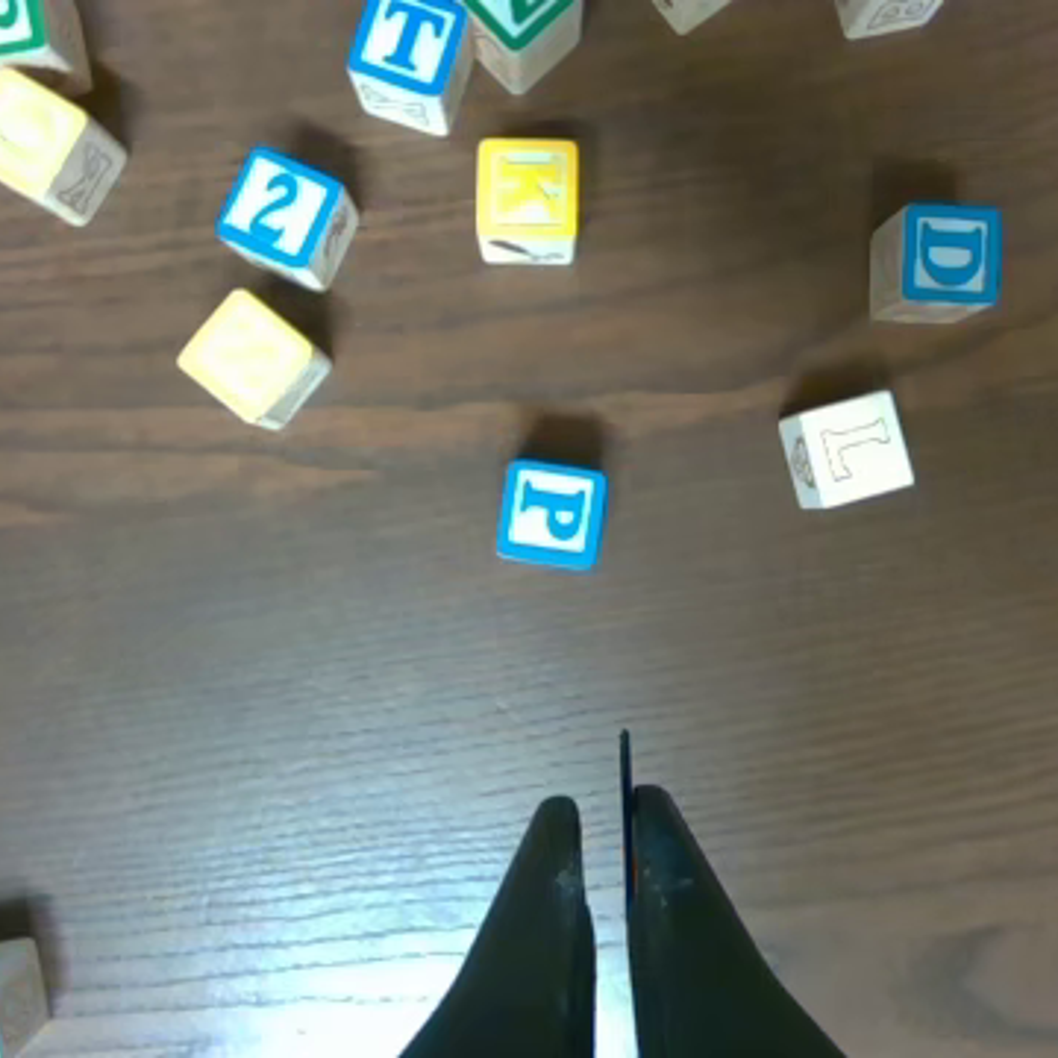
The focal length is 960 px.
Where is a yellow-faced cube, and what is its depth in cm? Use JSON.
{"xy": [527, 166], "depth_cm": 28.9}
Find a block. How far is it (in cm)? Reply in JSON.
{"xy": [33, 136], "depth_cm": 28.1}
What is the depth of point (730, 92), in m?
0.324
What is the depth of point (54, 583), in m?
0.312
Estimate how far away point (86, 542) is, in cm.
31.3
